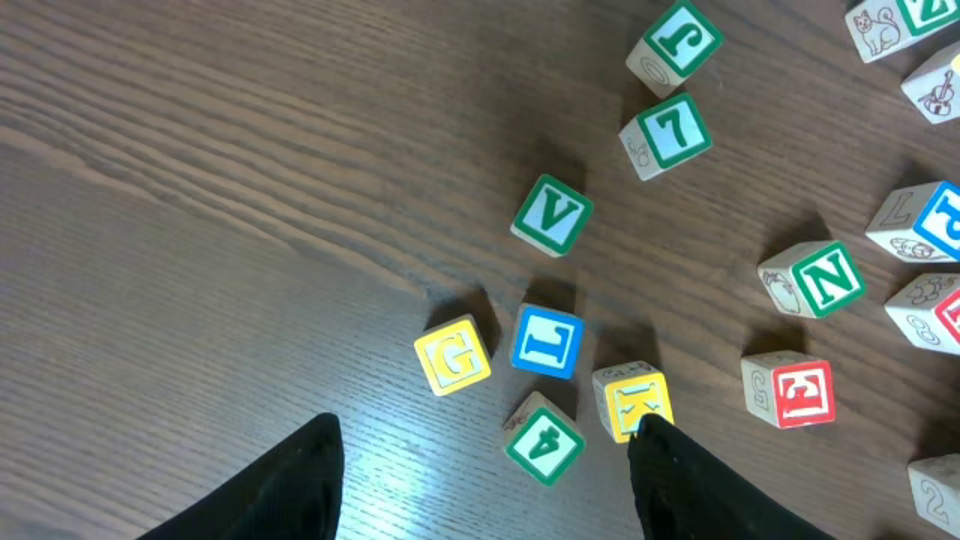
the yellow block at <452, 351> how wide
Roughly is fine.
0.03 meters
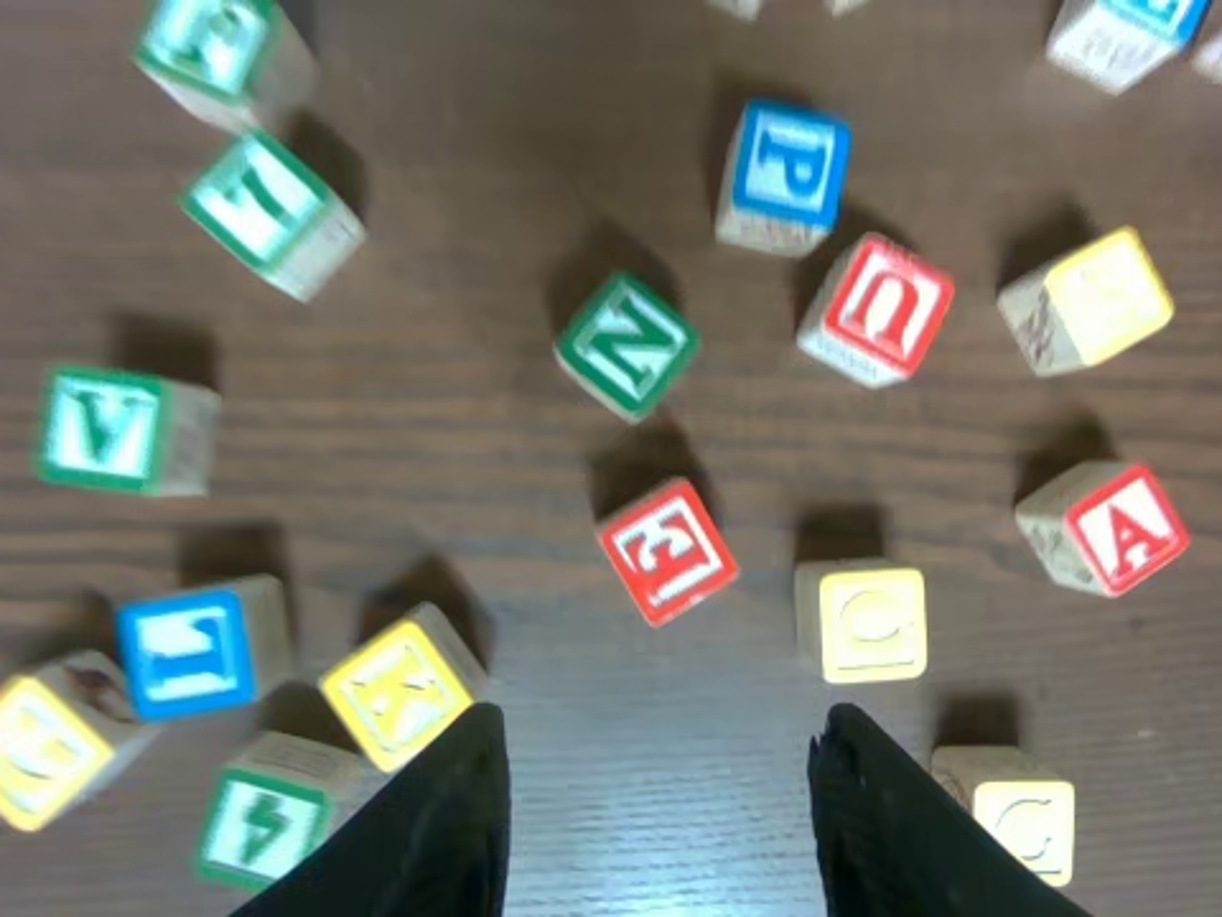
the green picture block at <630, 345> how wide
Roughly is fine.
0.03 meters
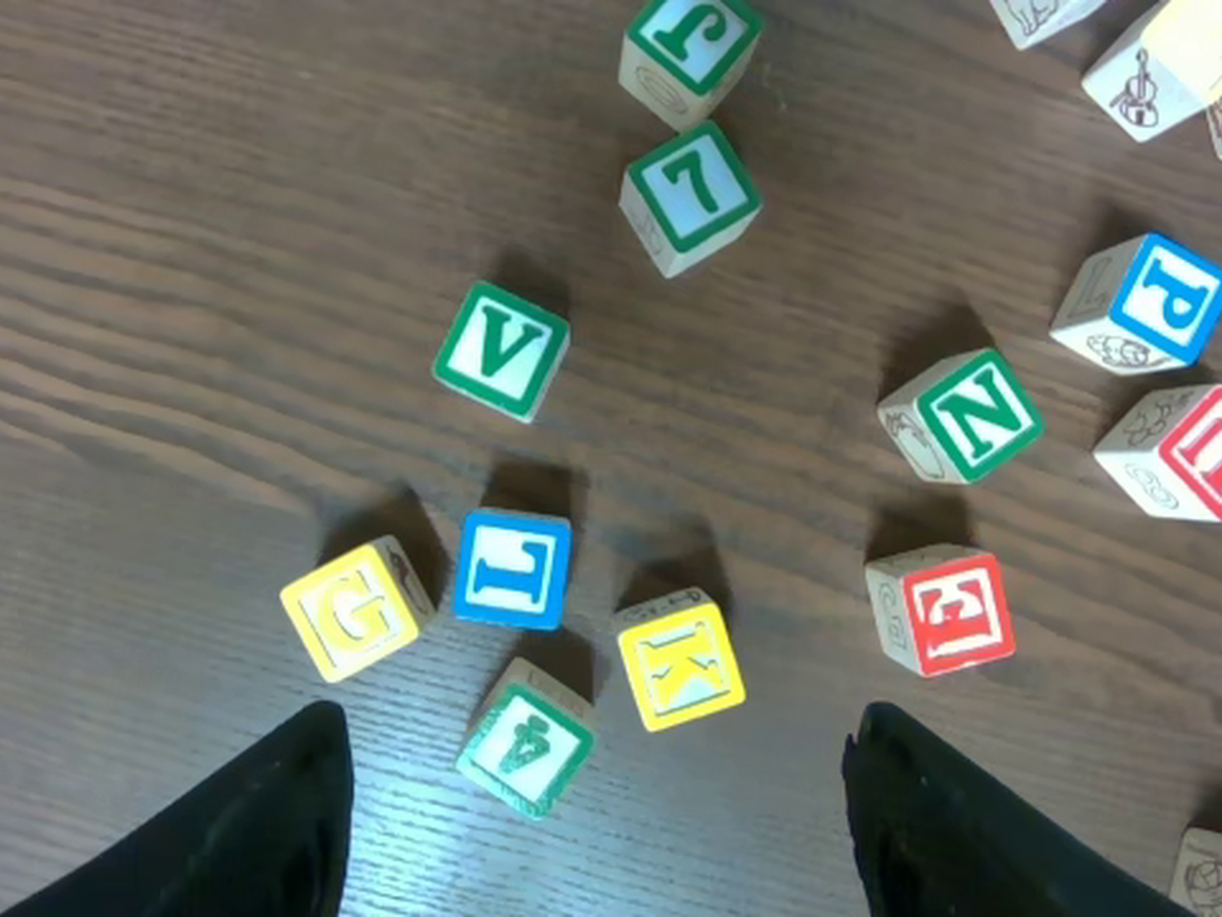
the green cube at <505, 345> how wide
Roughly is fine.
0.03 meters
